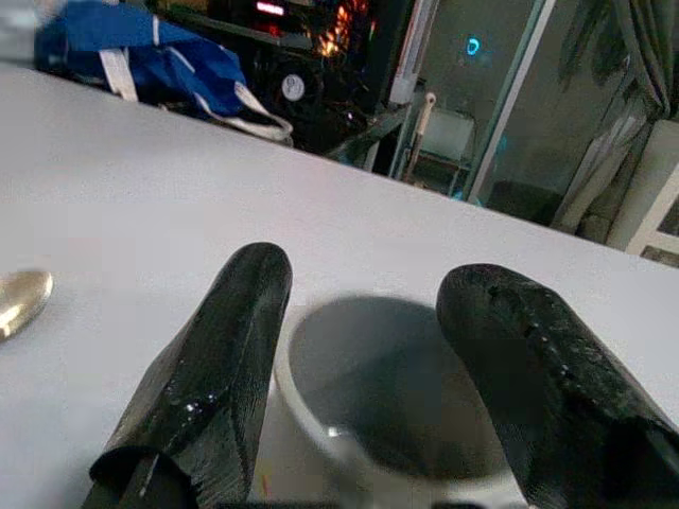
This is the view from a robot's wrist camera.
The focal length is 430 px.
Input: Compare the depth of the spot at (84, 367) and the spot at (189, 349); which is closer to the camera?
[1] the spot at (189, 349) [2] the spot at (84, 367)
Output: [1]
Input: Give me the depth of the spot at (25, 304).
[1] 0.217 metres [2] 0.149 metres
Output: [1]
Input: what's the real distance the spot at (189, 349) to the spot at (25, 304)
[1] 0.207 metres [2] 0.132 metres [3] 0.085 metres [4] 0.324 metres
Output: [1]
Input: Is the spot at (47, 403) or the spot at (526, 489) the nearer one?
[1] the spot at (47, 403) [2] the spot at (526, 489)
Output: [2]
